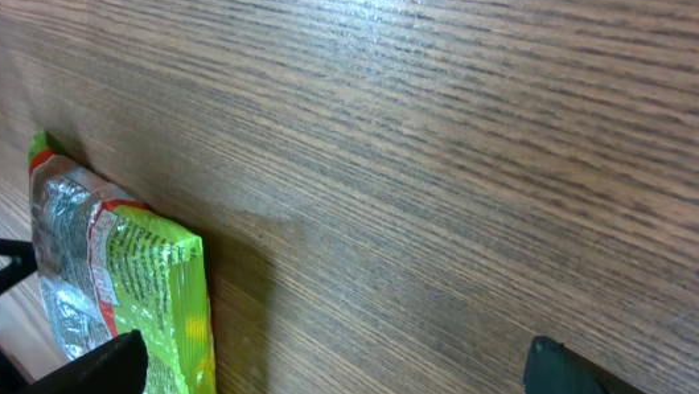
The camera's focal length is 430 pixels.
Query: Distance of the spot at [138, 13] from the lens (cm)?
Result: 17.1
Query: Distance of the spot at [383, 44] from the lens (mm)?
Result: 118
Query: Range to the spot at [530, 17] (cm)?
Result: 9.7
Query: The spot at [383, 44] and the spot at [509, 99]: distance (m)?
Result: 0.037
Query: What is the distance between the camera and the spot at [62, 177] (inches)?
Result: 8.3
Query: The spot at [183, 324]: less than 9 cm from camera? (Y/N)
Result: N
